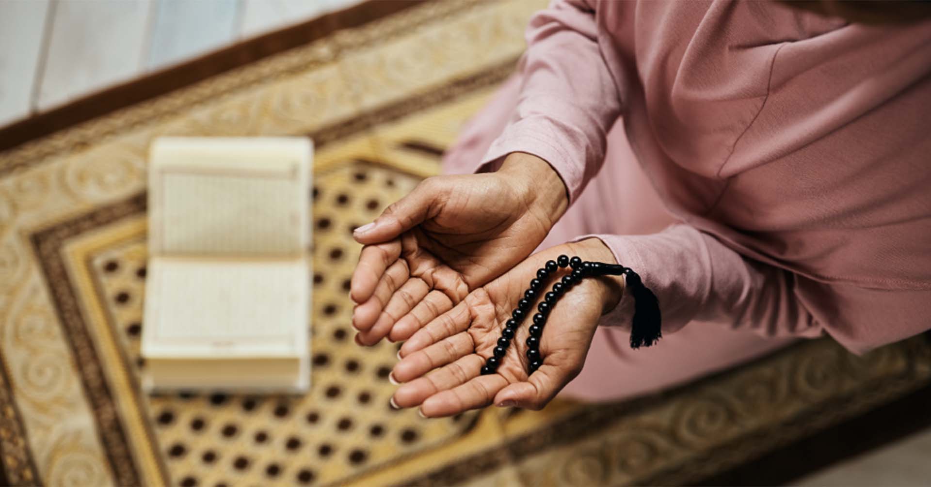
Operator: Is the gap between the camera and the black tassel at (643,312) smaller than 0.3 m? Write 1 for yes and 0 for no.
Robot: 0
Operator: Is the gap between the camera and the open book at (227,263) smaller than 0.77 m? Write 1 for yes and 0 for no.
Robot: 0
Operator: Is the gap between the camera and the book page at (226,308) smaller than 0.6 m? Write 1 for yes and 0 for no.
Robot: 0
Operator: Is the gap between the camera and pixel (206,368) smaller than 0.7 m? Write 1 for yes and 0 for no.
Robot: 0
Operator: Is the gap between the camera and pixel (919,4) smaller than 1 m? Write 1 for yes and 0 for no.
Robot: 1
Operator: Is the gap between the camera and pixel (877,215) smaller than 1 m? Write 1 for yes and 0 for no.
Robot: 1
